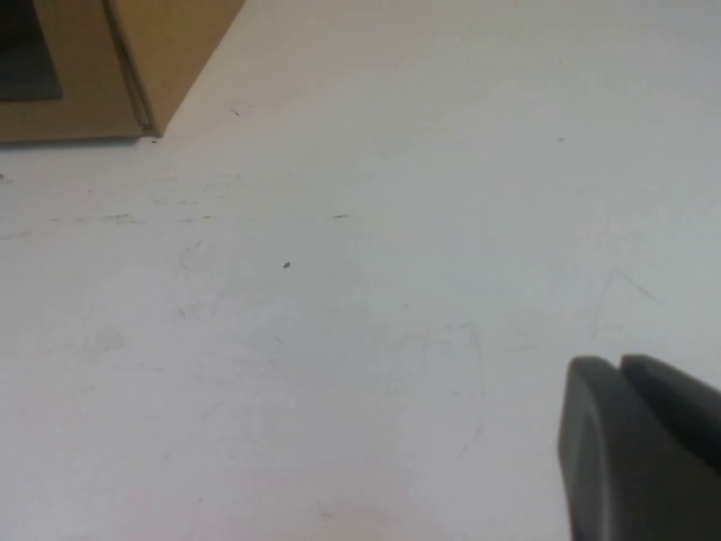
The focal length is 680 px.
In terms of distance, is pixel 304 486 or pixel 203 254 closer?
pixel 304 486

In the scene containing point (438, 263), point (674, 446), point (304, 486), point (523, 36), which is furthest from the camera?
point (523, 36)

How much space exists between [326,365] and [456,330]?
0.069m

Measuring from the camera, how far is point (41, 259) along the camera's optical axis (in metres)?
0.419

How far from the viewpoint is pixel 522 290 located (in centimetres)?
36.5

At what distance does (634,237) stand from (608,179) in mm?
60

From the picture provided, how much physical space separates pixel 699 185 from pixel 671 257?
0.078 m

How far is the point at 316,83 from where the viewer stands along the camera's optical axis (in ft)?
1.886

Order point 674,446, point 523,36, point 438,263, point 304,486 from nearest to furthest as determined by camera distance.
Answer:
point 674,446, point 304,486, point 438,263, point 523,36

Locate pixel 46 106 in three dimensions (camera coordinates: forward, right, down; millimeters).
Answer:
(511, -227, -128)

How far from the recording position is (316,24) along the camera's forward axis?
67.6 centimetres

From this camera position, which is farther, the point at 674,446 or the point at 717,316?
the point at 717,316

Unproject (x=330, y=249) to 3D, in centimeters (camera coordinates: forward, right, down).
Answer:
(40.4, -1.2, -1.7)

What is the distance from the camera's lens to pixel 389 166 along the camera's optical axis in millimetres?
470

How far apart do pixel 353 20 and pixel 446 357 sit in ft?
1.489

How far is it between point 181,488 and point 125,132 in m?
0.321

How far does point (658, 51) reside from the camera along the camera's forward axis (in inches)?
22.52

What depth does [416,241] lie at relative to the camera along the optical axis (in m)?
0.404

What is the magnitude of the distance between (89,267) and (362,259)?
0.164 meters

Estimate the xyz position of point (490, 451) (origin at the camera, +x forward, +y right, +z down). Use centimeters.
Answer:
(29.2, 5.9, 7.4)

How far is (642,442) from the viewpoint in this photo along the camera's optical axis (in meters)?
0.088

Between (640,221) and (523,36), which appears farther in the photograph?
(523,36)

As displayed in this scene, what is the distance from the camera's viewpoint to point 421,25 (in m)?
0.653
